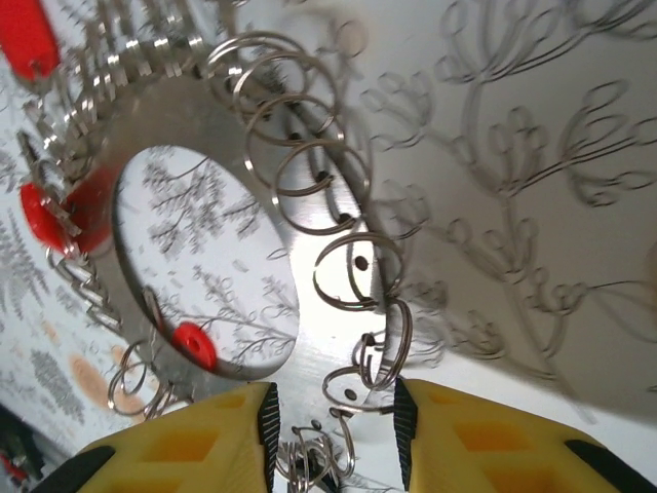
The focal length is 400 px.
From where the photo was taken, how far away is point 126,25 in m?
0.114

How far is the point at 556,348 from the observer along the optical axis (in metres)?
0.088

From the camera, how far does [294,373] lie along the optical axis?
5.39 inches

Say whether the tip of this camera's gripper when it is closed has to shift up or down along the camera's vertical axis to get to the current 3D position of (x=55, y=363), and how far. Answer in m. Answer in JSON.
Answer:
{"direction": "down", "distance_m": 0.040}

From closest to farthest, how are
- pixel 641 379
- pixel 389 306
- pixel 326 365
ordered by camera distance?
pixel 641 379, pixel 389 306, pixel 326 365

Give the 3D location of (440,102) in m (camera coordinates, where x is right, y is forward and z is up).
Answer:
(0.022, 0.081, 0.029)

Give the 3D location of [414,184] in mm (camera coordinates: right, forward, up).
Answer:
(19, 90, 14)

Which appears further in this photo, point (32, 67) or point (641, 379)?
point (32, 67)

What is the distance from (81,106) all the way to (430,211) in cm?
12.7

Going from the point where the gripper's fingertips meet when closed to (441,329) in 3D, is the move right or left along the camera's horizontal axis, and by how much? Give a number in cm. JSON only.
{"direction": "right", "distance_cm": 2.7}

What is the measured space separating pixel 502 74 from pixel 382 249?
46 mm

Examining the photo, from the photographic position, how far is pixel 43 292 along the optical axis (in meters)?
0.222

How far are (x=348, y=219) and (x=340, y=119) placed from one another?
0.080 feet

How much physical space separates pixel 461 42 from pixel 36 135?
0.555 feet

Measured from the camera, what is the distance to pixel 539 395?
3.74 inches

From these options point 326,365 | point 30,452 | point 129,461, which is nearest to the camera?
point 129,461

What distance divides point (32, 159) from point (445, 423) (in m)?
0.192

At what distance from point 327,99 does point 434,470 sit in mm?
78

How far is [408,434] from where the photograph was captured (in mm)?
85

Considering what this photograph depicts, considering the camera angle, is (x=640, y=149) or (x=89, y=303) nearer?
(x=640, y=149)

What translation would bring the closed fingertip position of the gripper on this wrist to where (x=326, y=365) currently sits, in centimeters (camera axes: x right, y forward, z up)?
(-0.3, 3.3, -0.2)

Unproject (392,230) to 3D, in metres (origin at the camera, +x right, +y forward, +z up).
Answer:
(0.015, 0.097, 0.004)

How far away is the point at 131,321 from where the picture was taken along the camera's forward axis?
0.591ft

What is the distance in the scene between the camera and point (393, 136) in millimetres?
88

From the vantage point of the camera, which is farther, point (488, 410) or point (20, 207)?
point (20, 207)

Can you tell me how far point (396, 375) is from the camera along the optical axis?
11.5 cm

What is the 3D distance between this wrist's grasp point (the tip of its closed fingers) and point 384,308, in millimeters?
27
